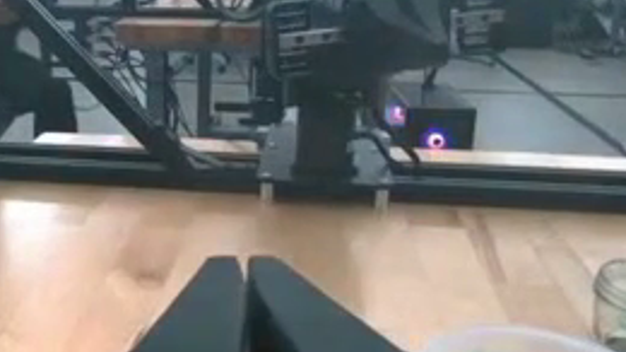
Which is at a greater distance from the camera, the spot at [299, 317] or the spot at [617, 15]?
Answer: The spot at [617, 15].
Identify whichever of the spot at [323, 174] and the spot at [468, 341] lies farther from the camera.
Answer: The spot at [323, 174].
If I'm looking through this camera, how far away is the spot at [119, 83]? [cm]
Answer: 74.5 cm.
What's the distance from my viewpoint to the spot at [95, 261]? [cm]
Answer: 60.0 cm.
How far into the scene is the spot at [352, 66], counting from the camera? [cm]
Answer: 58.9 cm.
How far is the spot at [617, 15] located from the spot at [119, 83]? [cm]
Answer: 494.9 cm.
